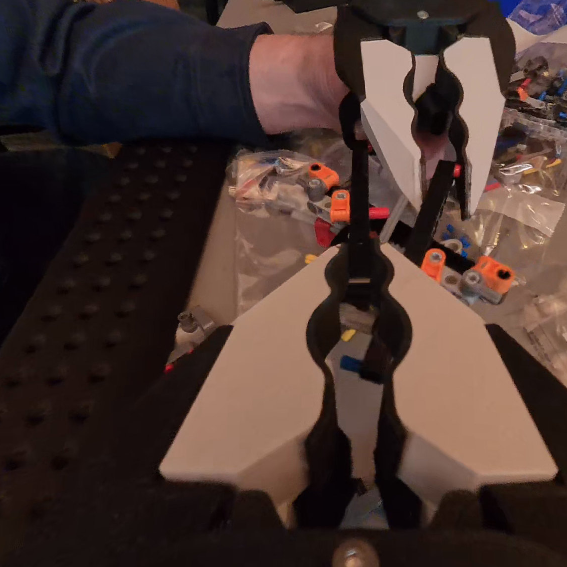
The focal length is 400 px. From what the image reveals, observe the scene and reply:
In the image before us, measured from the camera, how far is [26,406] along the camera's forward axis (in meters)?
0.244

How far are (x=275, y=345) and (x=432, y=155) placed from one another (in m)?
0.186

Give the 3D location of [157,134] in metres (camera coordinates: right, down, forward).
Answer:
(-0.103, -0.131, 0.381)

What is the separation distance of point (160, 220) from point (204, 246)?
37 millimetres

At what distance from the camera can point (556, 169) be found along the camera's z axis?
0.307 m

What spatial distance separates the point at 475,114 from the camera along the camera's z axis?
0.172 meters

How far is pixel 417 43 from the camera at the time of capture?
0.678ft

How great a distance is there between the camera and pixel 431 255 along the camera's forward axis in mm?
147

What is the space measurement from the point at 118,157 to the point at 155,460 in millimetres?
359

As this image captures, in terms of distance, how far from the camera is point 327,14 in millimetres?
604

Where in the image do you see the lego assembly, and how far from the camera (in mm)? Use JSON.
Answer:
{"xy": [446, 262], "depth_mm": 148}

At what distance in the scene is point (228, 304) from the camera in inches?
11.35

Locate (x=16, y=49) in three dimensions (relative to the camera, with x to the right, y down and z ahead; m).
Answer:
(-0.189, -0.173, 0.342)

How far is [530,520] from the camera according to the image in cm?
5.1

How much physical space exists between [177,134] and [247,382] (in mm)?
341
